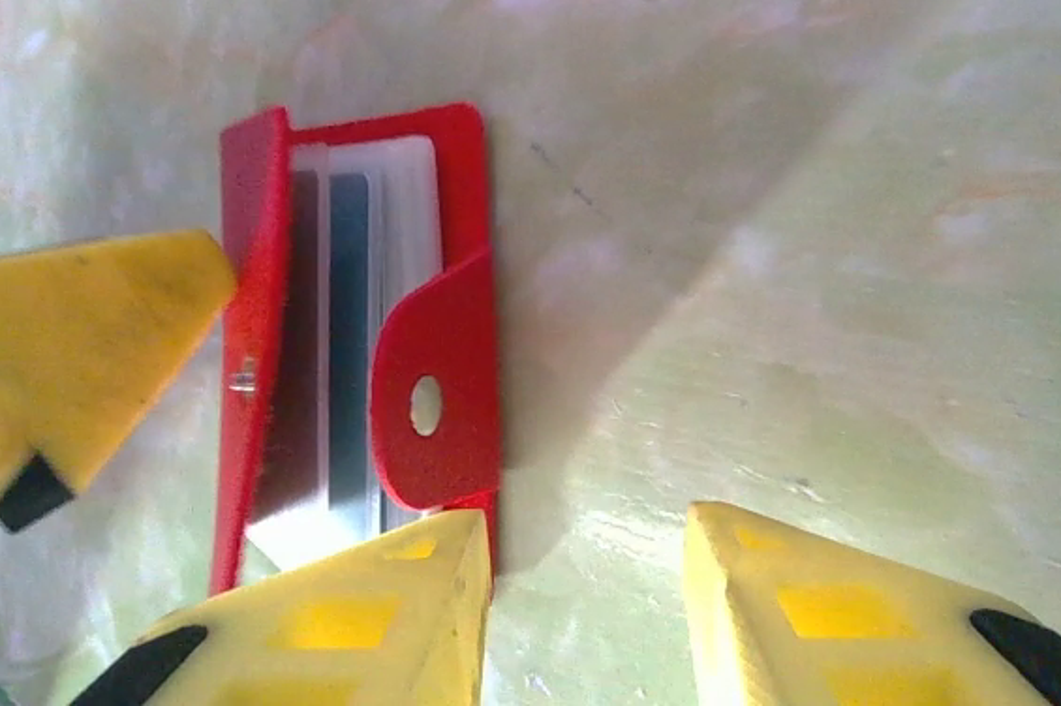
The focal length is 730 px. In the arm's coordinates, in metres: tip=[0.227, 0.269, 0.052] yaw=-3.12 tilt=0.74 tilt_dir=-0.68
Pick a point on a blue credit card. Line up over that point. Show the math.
Blue credit card: at (350, 312)
Where the gripper would land: (718, 467)
Offset right in the picture: about -0.076 m
Offset up in the picture: about 0.027 m
Picture right, in the arm's axes = (cos(yaw), sin(yaw)) = (cos(-3.12), sin(-3.12)) = (-1.000, -0.022)
Picture up, in the arm's axes = (-sin(yaw), cos(yaw)) = (0.022, -1.000)
Move = offset right * picture right + offset up * picture up = -0.076 * (-1.000, -0.022) + 0.027 * (0.022, -1.000) = (0.077, -0.025) m
Goal = tip + move = (0.227, 0.269) + (0.077, -0.025) = (0.304, 0.244) m
Length of the move = sqrt(0.077^2 + (-0.025)^2) = 0.081 m
Lined up before moving (within 0.02 m)? 0.081 >= 0.02, so no
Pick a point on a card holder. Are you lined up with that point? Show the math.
Card holder: at (459, 237)
Where the gripper would land: (718, 467)
Offset right in the picture: about -0.054 m
Offset up in the picture: about 0.041 m
Picture right, in the arm's axes = (cos(yaw), sin(yaw)) = (cos(-3.12), sin(-3.12)) = (-1.000, -0.022)
Picture up, in the arm's axes = (-sin(yaw), cos(yaw)) = (0.022, -1.000)
Move = offset right * picture right + offset up * picture up = -0.054 * (-1.000, -0.022) + 0.041 * (0.022, -1.000) = (0.055, -0.040) m
Goal = tip + move = (0.227, 0.269) + (0.055, -0.040) = (0.282, 0.229) m
Length of the move = sqrt(0.055^2 + (-0.040)^2) = 0.068 m
Lined up (within 0.02 m)? 0.068 >= 0.02, so no
